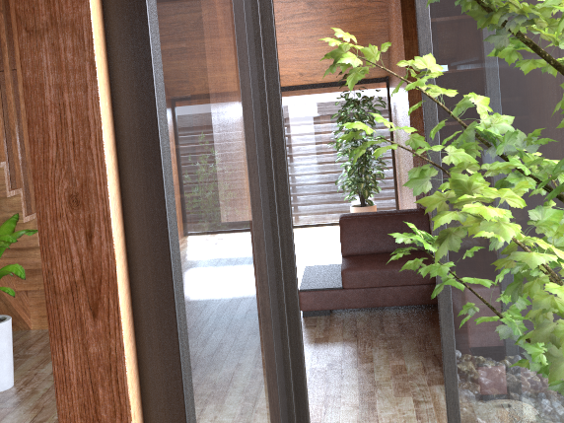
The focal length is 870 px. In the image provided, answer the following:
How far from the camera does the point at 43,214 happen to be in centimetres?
111

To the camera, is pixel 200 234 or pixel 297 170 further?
pixel 297 170

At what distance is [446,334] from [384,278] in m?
2.51

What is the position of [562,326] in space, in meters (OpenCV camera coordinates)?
(0.59, 0.24, 1.90)

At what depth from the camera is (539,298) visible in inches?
73.2

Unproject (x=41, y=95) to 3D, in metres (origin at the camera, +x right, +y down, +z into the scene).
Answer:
(-0.31, -0.15, 1.09)

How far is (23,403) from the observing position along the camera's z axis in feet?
14.9

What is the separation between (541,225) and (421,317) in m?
3.53

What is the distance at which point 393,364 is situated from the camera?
15.5 feet

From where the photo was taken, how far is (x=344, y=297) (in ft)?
19.0

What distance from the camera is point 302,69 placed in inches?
360

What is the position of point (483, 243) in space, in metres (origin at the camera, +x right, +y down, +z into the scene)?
(0.72, 0.11, 3.19)

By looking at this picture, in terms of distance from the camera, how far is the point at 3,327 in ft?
15.5

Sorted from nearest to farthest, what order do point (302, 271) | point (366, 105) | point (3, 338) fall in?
point (3, 338) < point (302, 271) < point (366, 105)

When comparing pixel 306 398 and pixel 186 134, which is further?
pixel 306 398

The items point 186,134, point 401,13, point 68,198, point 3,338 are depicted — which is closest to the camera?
point 68,198

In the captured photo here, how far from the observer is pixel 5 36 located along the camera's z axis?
16.7 feet

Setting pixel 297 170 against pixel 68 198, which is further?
pixel 297 170

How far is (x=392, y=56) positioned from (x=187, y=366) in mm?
7135

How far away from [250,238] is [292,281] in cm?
69

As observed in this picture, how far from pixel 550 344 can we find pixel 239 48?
3.98ft

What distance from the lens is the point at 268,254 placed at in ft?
9.90

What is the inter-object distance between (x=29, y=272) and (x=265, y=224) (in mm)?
3248
